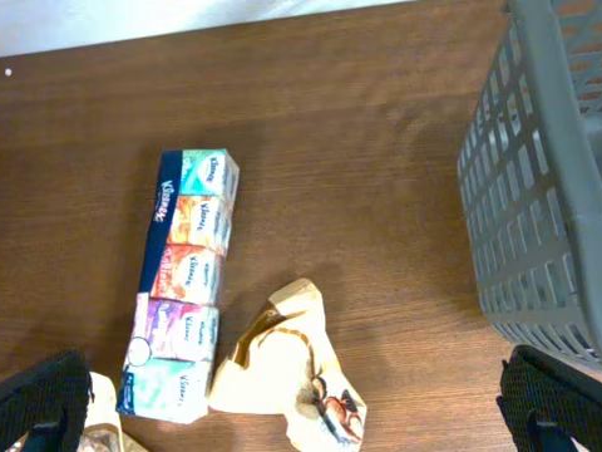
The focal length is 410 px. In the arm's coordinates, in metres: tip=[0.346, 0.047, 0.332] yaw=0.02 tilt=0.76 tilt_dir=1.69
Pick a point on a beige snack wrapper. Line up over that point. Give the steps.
Beige snack wrapper: pixel (286, 369)
Where the gripper would land: (334, 355)
Offset right in the image ≈ -0.046 m
Offset up in the image ≈ -0.013 m
Image right, in the arm's axes = (cos(yaw), sin(yaw)) = (cos(0.02), sin(0.02)) = (1.000, 0.020)
Image up, in the arm's axes = (-sin(yaw), cos(yaw)) = (-0.020, 1.000)
Move = offset right * image right + offset up * image up = -0.046 * (1.000, 0.020) + (-0.013) * (-0.020, 1.000) = (-0.046, -0.014) m
Goal = tip + move = (0.346, 0.047) + (-0.046, -0.014) = (0.300, 0.033) m
Length of the move = sqrt((-0.046)^2 + (-0.014)^2) = 0.048 m
Lined up already (within 0.02 m)? 0.048 >= 0.02, so no
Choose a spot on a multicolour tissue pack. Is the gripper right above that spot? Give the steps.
Multicolour tissue pack: pixel (183, 283)
Where the gripper would land: (334, 355)
Offset right in the image ≈ -0.143 m
Offset up in the image ≈ 0.065 m
Image right, in the arm's axes = (cos(yaw), sin(yaw)) = (cos(0.02), sin(0.02)) = (1.000, 0.020)
Image up, in the arm's axes = (-sin(yaw), cos(yaw)) = (-0.020, 1.000)
Move = offset right * image right + offset up * image up = -0.143 * (1.000, 0.020) + 0.065 * (-0.020, 1.000) = (-0.144, 0.062) m
Goal = tip + move = (0.346, 0.047) + (-0.144, 0.062) = (0.202, 0.109) m
Length of the move = sqrt((-0.144)^2 + 0.062^2) = 0.157 m
Lined up (within 0.02 m)? 0.157 >= 0.02, so no
